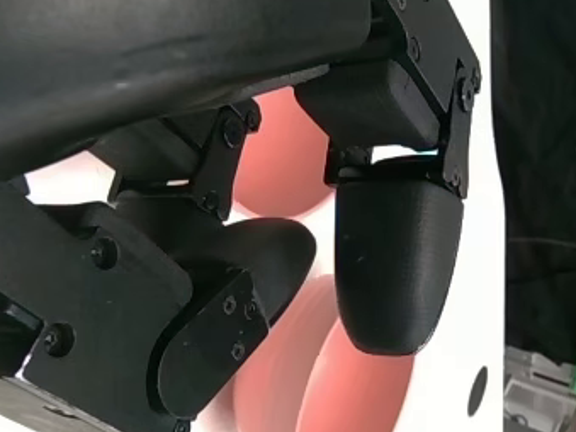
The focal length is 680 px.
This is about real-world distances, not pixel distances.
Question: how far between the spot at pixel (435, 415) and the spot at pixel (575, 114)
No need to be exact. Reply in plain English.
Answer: About 460 millimetres.

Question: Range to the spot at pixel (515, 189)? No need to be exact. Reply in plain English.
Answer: Around 951 millimetres.

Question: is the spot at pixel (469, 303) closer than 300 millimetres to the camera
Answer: no

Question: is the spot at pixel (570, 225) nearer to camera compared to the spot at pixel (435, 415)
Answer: no

